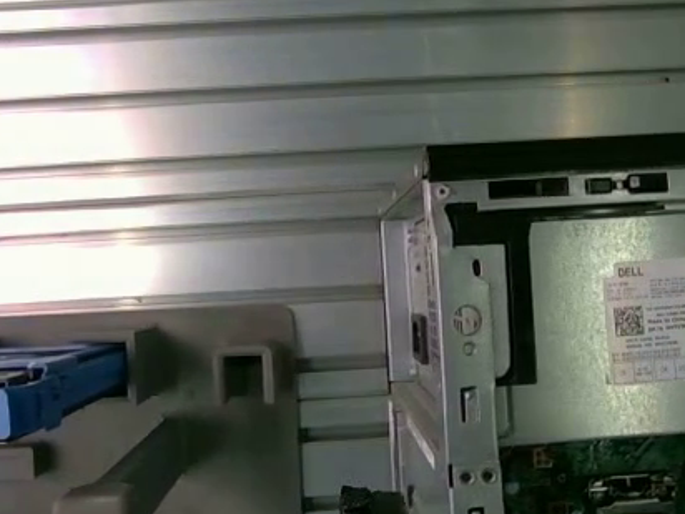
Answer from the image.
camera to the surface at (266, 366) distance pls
Approximately 33.4cm
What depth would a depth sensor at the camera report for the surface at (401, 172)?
Approximately 38.6cm
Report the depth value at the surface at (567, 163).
Approximately 21.6cm
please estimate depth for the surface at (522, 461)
Approximately 35.8cm
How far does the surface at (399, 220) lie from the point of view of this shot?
Approximately 37.2cm
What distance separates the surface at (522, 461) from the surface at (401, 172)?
Approximately 17.5cm
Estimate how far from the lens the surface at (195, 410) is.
Approximately 37.0cm
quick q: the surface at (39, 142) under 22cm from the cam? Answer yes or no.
No
